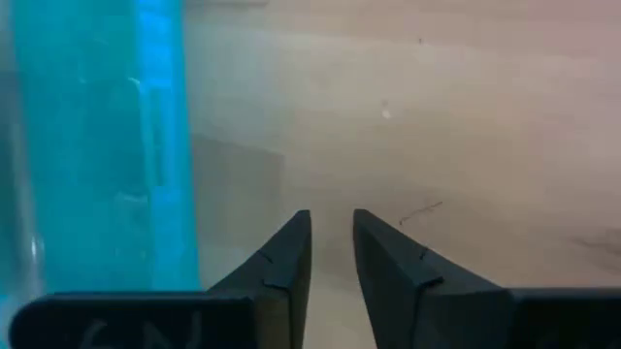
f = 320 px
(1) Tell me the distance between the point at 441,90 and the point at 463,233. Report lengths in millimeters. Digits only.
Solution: 46
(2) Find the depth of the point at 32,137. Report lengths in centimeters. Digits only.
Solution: 15.6
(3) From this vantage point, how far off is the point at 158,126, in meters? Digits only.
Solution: 0.132
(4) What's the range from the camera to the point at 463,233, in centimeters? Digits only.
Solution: 10.0
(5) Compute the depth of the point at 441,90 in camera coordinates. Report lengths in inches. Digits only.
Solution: 3.9
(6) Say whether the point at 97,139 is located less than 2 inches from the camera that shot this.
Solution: nope
